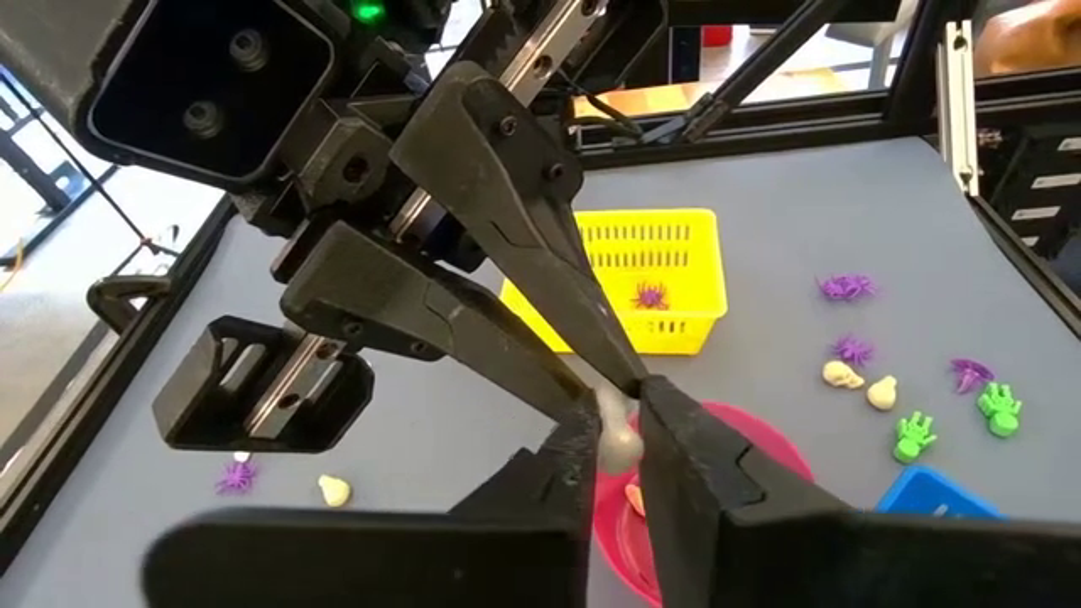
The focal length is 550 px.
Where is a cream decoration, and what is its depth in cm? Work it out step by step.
Position in the image: (624, 448)
Opposite edges: (616, 388), (620, 473)
Size in the image = sqrt((620 - 616)^2 + (473 - 388)^2) = 85 px
Actual size: about 1.5 cm
Distance from the camera = focal length * actual size / size in the image = 550 * 1.5 / 85 = 9.7 cm
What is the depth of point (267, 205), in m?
0.139
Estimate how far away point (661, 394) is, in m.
0.093
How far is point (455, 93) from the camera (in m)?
0.122
